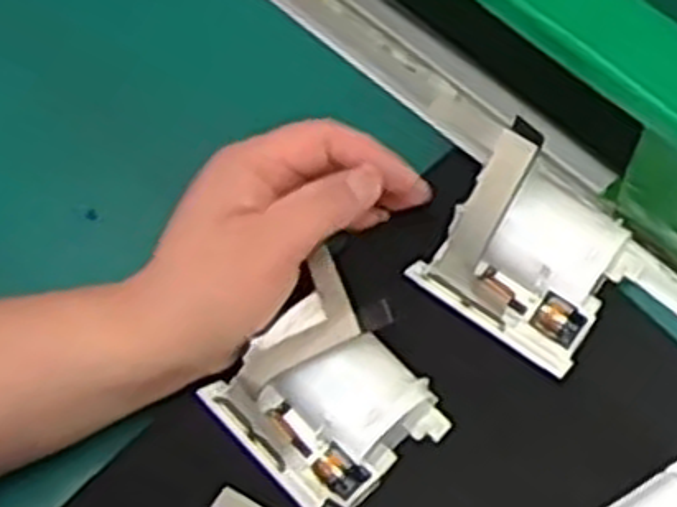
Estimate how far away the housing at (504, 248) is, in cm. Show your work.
Edge pixels: (538, 132), (427, 292)
Physical size ≈ 8.1 cm
Apparent size = √((538 - 427)² + (292 - 132)²) = 195 px
Focal length ≈ 1120 px
Distance = focal length × physical size / apparent size = 1120 × 8.1 / 195 = 46.5 cm
